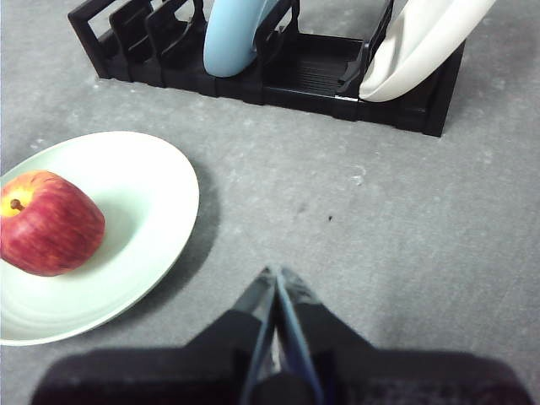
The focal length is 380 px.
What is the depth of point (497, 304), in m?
0.248
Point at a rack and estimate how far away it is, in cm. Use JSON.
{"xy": [306, 72], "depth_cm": 42.1}
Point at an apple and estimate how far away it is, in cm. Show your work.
Location: (51, 223)
Opposite edges: (52, 173), (52, 275)
Size in the image = 275 - 173 = 102 px
True size: about 7.1 cm
Depth = focal length * true size / size in the image = 380 * 7.1 / 102 = 26.5 cm
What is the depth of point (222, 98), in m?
0.417
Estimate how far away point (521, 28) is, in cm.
43.5
